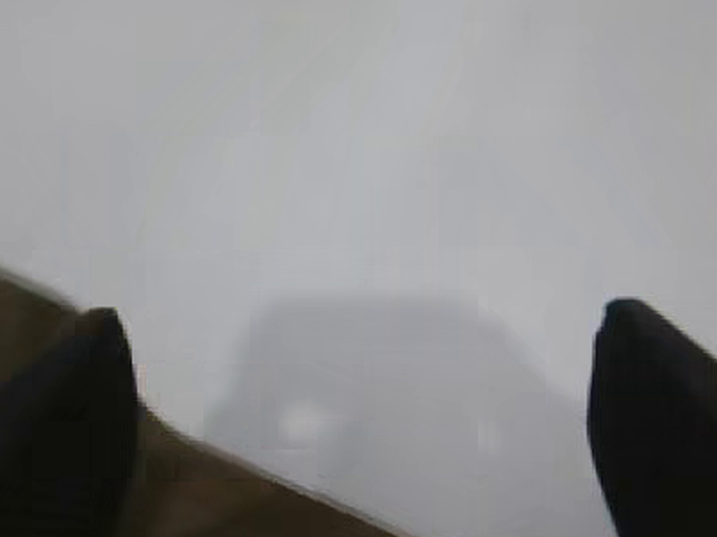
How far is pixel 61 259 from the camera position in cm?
28.5

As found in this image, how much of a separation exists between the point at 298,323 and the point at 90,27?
0.138 m

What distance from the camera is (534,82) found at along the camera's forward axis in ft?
1.010

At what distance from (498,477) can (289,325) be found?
0.077 metres

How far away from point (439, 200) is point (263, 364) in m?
0.079

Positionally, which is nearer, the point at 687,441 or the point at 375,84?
the point at 687,441

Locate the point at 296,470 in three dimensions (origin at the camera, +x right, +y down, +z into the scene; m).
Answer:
(-0.018, 0.058, 0.261)

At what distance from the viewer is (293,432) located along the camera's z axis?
265 millimetres

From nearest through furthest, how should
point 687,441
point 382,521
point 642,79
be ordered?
point 687,441, point 382,521, point 642,79

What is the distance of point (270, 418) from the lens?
26.6cm

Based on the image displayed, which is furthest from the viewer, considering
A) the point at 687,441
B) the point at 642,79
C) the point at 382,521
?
the point at 642,79

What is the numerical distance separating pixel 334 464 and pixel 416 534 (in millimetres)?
30

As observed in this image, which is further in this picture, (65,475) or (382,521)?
(382,521)

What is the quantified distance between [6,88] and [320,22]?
0.372ft

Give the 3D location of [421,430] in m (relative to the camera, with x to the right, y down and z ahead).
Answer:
(0.019, 0.048, 0.264)

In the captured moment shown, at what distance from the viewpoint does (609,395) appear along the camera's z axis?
11.4 cm

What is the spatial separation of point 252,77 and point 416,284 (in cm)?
9.7

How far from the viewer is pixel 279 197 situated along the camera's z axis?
29.2 cm

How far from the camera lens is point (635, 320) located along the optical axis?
0.364 feet

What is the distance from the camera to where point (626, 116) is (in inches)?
11.90

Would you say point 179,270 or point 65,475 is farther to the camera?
point 179,270

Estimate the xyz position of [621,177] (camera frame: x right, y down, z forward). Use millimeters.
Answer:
(89, -31, 294)

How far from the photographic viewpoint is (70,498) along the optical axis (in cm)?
9.8
